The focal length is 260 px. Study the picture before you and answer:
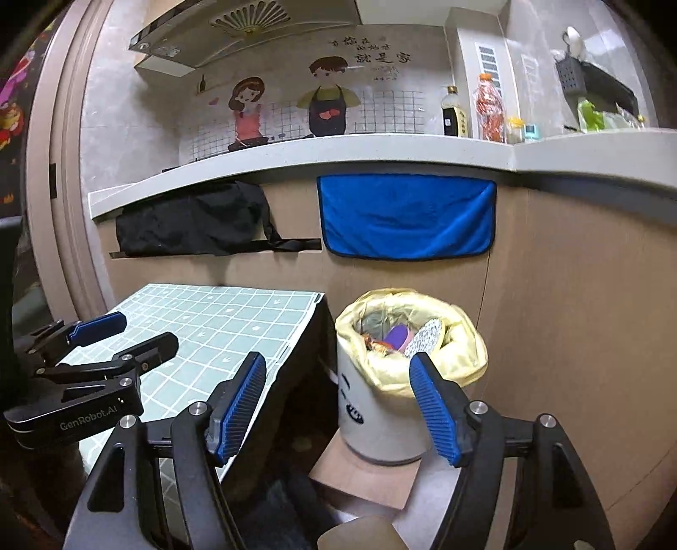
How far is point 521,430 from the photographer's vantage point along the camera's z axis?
0.065 m

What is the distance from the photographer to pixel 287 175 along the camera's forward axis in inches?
19.85

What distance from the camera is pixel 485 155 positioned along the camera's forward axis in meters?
0.387

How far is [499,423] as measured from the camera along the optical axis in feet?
0.217

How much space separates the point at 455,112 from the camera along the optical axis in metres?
0.621

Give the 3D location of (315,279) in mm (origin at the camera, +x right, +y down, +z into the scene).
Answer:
(-48, -15, 585)

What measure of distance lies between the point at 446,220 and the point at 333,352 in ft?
1.274

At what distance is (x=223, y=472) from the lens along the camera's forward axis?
0.651 feet

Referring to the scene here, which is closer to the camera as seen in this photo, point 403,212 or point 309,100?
point 403,212

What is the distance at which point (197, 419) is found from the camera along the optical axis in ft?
0.229

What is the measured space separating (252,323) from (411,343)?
0.304 m

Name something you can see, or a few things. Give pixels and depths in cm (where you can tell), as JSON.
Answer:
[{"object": "table", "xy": [220, 321], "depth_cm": 48.8}, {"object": "orange wrapper", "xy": [375, 345]}, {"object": "white bin", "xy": [381, 423], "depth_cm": 38.7}, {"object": "yellow bag", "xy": [460, 360], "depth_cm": 34.2}]

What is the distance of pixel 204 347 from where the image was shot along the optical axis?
402mm

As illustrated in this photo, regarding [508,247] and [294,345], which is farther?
[508,247]

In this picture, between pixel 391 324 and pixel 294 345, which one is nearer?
pixel 294 345

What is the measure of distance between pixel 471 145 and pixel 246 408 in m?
0.517

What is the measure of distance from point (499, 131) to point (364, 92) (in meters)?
0.588

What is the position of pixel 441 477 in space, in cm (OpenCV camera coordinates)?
(24.4, 44.2, 44.9)
